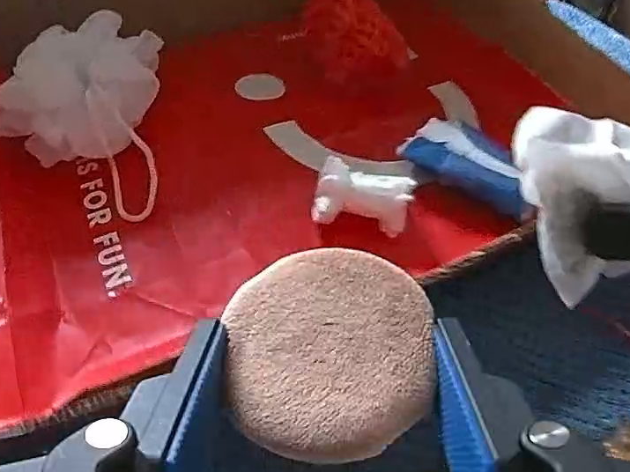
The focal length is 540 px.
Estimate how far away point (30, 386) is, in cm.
18.4
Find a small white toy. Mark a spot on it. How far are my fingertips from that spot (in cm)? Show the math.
Where the fingertips would meet: pixel (326, 336), depth ≈ 13.1 cm
Small white toy: pixel (366, 194), depth ≈ 25.0 cm
Forward = object depth - fingertip depth = 25.0 - 13.1 = 11.9 cm
Right of the fingertips ≈ 1.9 cm
Down from the fingertips ≈ -3.6 cm
Total distance = √(forward² + right² + down²) = √(11.9² + 1.9² + (-3.6)²) = 12.6 cm
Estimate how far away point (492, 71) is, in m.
0.351
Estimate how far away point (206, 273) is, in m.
0.242
